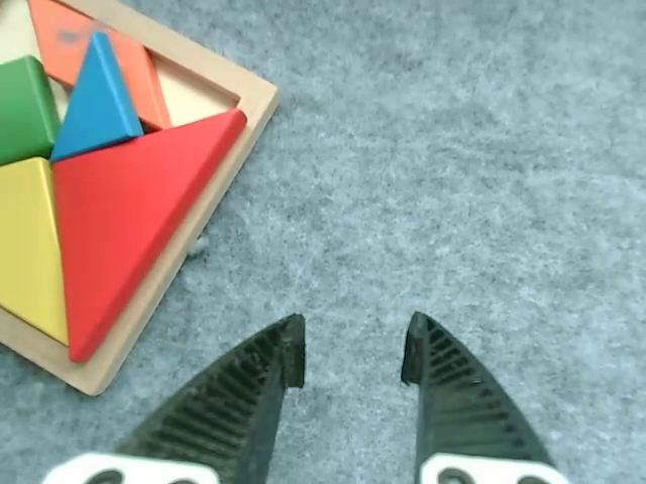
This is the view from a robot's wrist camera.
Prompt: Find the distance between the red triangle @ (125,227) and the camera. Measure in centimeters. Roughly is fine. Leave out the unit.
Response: 15

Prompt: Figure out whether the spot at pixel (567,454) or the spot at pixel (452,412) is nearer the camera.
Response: spot at pixel (452,412)

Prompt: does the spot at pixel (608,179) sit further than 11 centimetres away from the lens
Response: yes

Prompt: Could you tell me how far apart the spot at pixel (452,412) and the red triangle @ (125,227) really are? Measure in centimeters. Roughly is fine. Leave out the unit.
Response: 11

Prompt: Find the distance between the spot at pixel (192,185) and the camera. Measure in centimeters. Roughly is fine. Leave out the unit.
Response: 15

